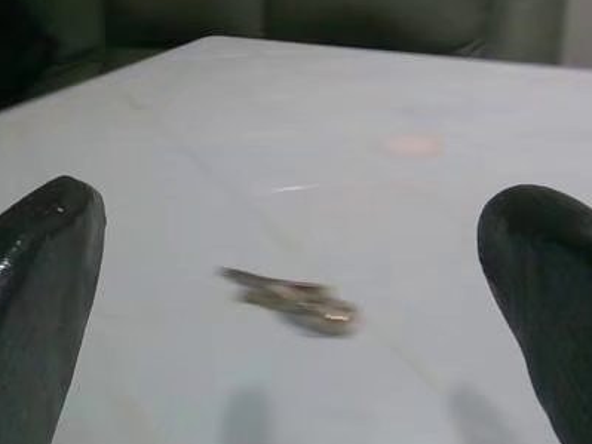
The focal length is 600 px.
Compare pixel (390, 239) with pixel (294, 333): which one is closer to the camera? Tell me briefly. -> Should be pixel (294, 333).
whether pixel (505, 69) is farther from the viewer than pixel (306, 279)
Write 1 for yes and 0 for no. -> 1
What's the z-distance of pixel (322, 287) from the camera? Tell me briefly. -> Roughly 30.0 centimetres from the viewpoint.
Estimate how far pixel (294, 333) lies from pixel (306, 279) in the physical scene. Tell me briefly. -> About 4.2 centimetres, straight-line.
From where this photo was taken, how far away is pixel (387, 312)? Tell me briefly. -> I'd say 28.4 centimetres.
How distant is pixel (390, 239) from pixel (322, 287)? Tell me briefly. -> Just about 6.6 centimetres.
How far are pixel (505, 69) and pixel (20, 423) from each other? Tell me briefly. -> The distance is about 90.7 centimetres.
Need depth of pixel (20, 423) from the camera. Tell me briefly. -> About 6.8 centimetres from the camera.
